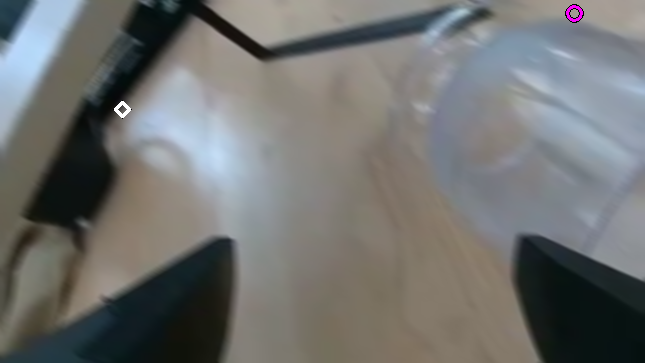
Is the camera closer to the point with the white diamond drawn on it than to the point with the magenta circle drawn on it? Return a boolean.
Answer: False
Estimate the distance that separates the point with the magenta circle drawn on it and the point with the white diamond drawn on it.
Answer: 556 mm
